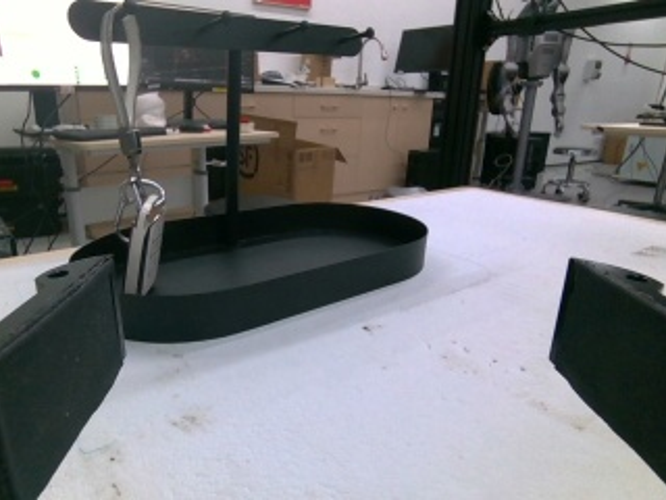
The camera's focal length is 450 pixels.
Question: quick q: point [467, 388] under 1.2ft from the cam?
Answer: Yes

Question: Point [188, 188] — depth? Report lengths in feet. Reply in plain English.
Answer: I'd estimate 6.4ft.

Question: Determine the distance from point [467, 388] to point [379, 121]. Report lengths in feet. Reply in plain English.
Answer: approx 10.4ft

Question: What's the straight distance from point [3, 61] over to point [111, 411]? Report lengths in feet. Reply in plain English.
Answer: Around 5.2ft.

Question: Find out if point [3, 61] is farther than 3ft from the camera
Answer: Yes

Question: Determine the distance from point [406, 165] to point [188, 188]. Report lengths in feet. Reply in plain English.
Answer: I'd say 6.6ft.

